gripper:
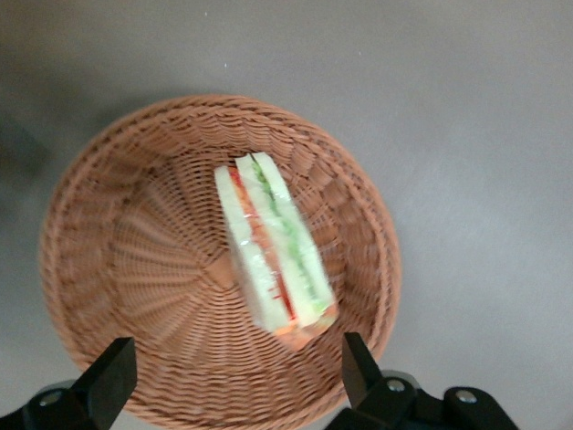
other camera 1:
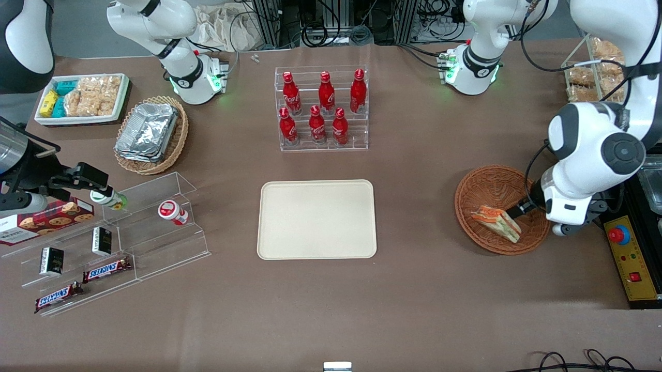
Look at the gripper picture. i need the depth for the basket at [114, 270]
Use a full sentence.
In camera coordinates, the basket at [114, 270] has a depth of 33.0 centimetres.
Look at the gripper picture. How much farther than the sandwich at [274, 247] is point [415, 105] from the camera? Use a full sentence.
From the viewpoint, point [415, 105] is farther than the sandwich at [274, 247] by approximately 7.7 centimetres.
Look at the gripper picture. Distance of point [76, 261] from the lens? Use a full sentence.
Relative to the camera, point [76, 261] sits at a depth of 30.5 centimetres.
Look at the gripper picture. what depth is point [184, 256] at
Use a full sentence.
The distance between the lens and point [184, 256] is 32.5 centimetres.
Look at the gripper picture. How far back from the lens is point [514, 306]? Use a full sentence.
The range from the camera to point [514, 306] is 33.3 centimetres.
